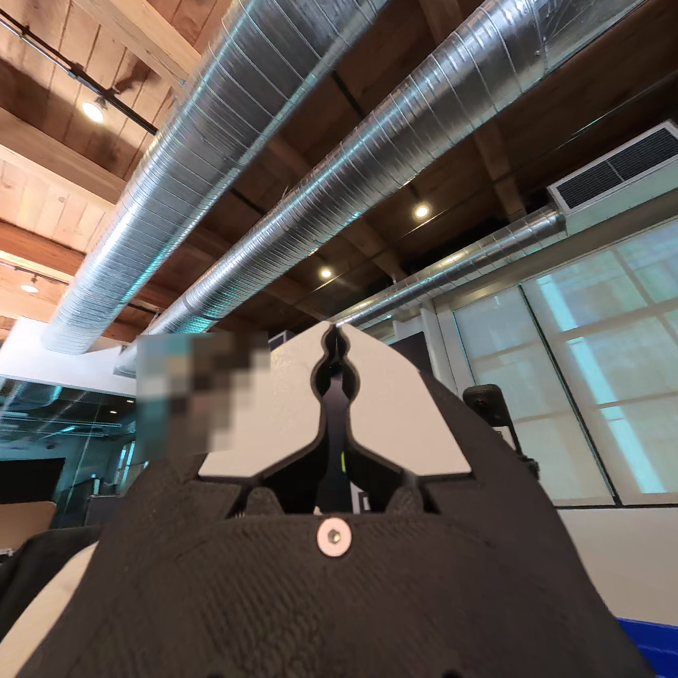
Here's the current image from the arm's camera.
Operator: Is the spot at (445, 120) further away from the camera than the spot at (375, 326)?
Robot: No
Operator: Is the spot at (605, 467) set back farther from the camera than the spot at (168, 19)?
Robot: Yes
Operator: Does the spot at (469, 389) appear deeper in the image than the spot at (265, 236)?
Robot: No
